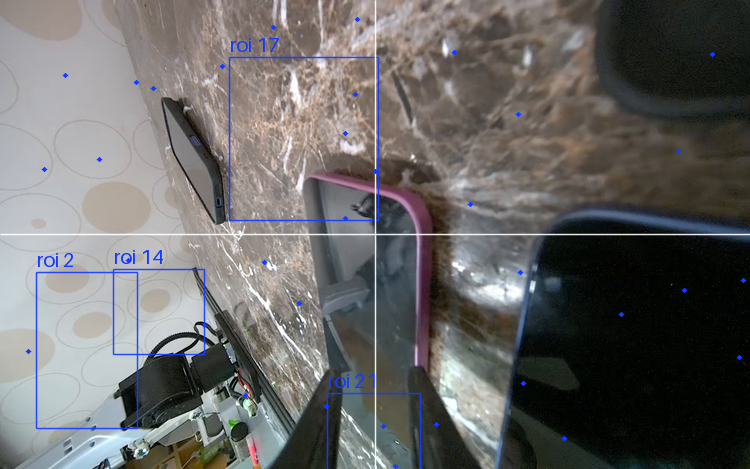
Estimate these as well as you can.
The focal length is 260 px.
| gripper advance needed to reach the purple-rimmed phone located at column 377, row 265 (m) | 0.026 |
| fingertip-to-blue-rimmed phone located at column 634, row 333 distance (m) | 0.074 |
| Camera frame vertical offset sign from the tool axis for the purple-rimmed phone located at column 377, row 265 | up |
